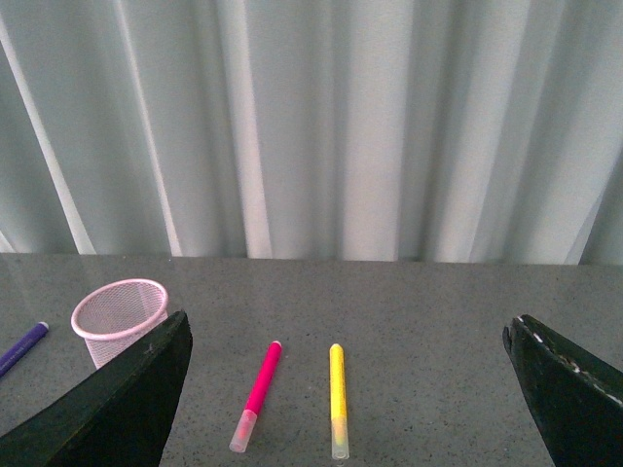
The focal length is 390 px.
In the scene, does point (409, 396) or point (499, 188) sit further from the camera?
point (499, 188)

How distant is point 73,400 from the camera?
0.067 meters

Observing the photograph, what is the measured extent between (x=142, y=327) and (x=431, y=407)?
300mm

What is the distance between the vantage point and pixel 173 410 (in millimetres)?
91

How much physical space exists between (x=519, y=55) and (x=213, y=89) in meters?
0.412

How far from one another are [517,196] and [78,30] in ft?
2.249

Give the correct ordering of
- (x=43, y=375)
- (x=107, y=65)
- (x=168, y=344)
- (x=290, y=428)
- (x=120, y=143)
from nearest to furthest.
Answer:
1. (x=168, y=344)
2. (x=290, y=428)
3. (x=43, y=375)
4. (x=107, y=65)
5. (x=120, y=143)

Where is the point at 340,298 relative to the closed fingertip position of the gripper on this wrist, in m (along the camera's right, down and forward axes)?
(0.033, 0.064, 0.460)

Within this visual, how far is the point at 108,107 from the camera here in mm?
581

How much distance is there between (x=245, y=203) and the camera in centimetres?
62.0

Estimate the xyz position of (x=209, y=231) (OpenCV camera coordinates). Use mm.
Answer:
(-174, -12, 663)

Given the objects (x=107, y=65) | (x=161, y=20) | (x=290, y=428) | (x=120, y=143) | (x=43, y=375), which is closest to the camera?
(x=290, y=428)

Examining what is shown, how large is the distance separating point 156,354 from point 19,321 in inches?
22.84

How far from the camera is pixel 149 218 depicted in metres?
0.678

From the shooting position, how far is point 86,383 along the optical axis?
0.071 metres

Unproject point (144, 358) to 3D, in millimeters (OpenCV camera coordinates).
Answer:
(-34, 25, 79)

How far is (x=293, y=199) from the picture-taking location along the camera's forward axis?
2.015 feet

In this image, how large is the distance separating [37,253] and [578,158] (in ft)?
2.919

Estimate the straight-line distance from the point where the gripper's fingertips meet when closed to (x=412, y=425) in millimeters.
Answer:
333

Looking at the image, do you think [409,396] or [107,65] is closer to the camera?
[409,396]

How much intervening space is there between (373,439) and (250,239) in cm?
38.1

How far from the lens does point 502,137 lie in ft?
1.773

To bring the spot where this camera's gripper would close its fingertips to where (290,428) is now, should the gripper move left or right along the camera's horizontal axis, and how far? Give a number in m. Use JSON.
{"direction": "left", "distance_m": 0.029}

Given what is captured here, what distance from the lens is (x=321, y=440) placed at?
14.38 inches

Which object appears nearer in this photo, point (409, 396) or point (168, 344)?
point (168, 344)

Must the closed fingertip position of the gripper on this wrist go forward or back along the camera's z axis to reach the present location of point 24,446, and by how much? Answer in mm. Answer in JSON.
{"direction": "back", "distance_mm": 42}

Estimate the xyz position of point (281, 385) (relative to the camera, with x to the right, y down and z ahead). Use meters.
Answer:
(-0.033, 0.162, 0.423)
